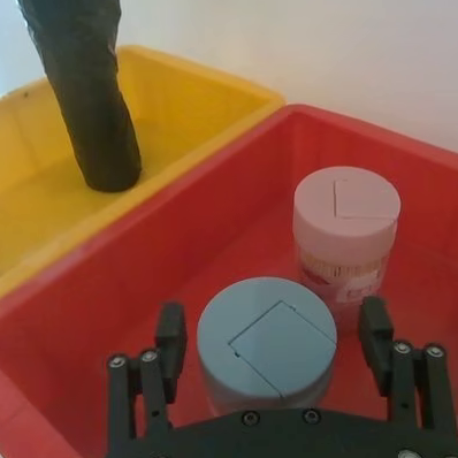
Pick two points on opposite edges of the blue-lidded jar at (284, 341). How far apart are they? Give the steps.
Actual size ≈ 4.8 cm
Endpoints: (197, 344), (336, 340)
Apparent size = √((336 − 197)² + (344 − 340)²) = 139 px
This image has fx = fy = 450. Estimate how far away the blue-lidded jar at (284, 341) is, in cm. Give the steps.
Depth = focal length × actual size ÷ apparent size = 450 × 4.8 ÷ 139 = 15.5 cm
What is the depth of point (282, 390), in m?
0.149
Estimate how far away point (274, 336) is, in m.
0.148
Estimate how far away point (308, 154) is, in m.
0.312
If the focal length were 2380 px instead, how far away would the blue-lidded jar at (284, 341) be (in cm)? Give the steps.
Depth = focal length × actual size ÷ apparent size = 2380 × 4.8 ÷ 139 = 82.2 cm
